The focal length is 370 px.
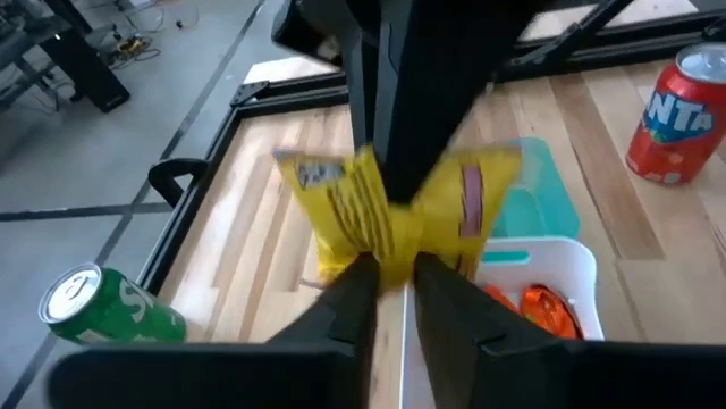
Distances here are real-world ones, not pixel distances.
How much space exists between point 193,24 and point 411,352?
432.1 cm

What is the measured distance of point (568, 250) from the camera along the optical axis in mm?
281

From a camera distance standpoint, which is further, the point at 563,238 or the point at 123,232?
the point at 123,232

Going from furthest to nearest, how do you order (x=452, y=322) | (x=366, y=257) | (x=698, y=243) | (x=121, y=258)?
(x=121, y=258)
(x=698, y=243)
(x=366, y=257)
(x=452, y=322)

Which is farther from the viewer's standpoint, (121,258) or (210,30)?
(210,30)

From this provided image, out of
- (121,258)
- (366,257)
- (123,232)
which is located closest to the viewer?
(366,257)

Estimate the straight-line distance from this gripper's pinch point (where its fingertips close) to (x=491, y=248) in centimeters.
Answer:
21.2

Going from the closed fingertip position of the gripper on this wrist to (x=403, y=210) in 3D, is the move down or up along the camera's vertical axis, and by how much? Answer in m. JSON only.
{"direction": "up", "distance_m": 0.018}

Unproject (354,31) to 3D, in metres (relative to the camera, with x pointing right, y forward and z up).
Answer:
(-0.004, 0.121, 0.058)

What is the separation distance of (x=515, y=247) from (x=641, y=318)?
0.128 meters

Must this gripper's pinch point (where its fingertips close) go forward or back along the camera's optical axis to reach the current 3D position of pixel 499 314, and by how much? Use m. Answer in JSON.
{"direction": "back", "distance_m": 0.040}

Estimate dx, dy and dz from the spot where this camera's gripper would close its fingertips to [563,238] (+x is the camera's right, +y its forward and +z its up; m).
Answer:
(0.140, 0.168, -0.004)

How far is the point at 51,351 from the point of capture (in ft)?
4.949

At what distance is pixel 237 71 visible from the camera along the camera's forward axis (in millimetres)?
2797

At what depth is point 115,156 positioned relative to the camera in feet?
8.005

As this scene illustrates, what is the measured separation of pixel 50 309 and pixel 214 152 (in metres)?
0.324

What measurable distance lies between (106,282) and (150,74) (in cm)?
349.9

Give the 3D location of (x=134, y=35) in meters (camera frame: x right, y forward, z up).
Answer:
(-2.367, 3.729, 1.760)

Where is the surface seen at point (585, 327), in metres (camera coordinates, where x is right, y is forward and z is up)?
(0.170, 0.280, -0.092)

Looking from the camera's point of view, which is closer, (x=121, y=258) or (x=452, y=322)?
(x=452, y=322)

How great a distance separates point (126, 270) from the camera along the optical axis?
1.713 m

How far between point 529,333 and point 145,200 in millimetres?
2342

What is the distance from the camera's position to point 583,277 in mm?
280

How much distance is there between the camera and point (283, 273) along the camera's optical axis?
1.383 ft

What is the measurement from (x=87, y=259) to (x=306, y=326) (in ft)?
7.433

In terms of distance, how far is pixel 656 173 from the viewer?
0.367 metres

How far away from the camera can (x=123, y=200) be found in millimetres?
2094
